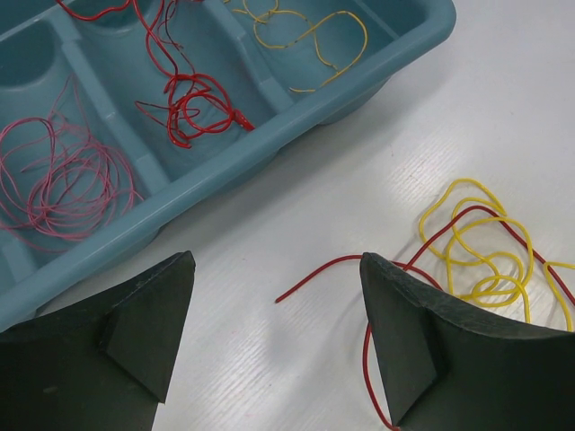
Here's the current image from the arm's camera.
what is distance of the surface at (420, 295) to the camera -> Roughly 9.5 cm
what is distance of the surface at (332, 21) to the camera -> Roughly 34.0 cm
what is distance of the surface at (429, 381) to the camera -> Roughly 7.9 cm
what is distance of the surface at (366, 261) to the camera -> Roughly 14.4 cm
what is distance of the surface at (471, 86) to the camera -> Roughly 33.1 cm
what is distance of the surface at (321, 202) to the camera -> Roughly 30.9 cm
